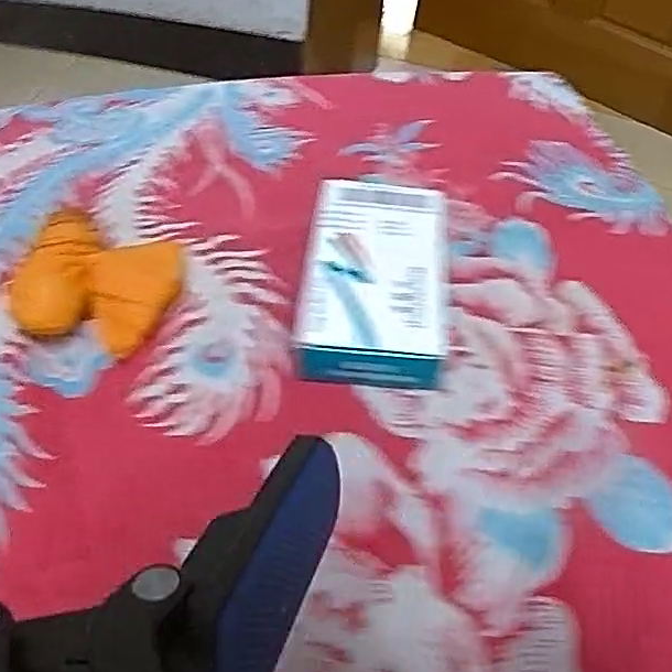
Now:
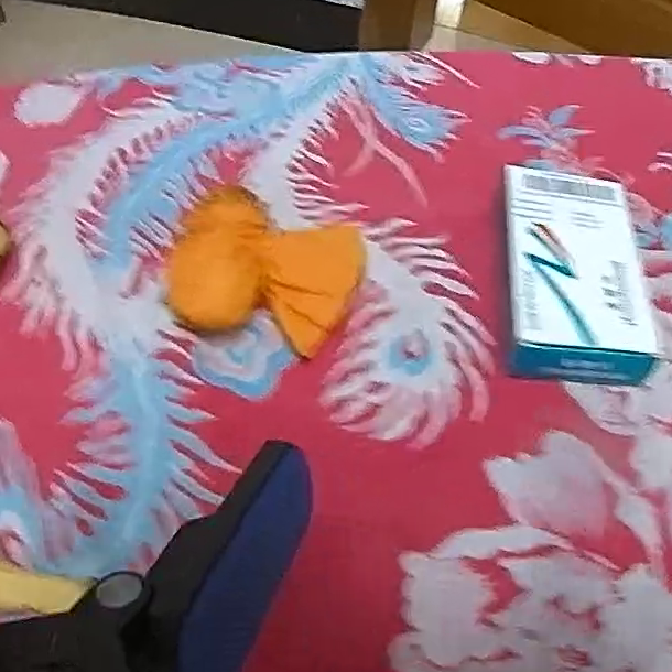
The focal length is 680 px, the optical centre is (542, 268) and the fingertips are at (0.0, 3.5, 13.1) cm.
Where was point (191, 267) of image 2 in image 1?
[26, 281]
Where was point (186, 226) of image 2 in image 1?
[35, 245]
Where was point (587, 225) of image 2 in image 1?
[396, 233]
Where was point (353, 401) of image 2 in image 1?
[156, 400]
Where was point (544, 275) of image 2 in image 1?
[337, 282]
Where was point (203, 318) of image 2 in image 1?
[36, 326]
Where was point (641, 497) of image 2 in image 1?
[421, 499]
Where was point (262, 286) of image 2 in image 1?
[88, 297]
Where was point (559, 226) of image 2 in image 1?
[367, 235]
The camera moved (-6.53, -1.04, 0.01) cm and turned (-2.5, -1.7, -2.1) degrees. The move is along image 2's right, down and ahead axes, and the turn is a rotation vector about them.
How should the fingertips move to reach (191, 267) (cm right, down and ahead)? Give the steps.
Same point in image 1: (26, 281)
Lens distortion: too large to triangulate
Depth ≈ 19.3 cm
Right of the camera ≈ -11.0 cm
Down from the camera ≈ 0.0 cm
Offset = (right, down, depth) − fingertips = (-11.0, 0.0, 19.3) − (0.0, 3.5, 13.1) = (-11.0, -3.5, 6.2) cm
Would the fingertips close on that exact spot? no
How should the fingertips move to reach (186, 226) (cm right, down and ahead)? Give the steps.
Same point in image 1: (35, 245)
Lens distortion: too large to triangulate
Depth ≈ 20.5 cm
Right of the camera ≈ -11.9 cm
Down from the camera ≈ -1.4 cm
Offset = (right, down, depth) − fingertips = (-11.9, -1.4, 20.5) − (0.0, 3.5, 13.1) = (-11.9, -4.9, 7.4) cm
Would the fingertips close on that exact spot? no
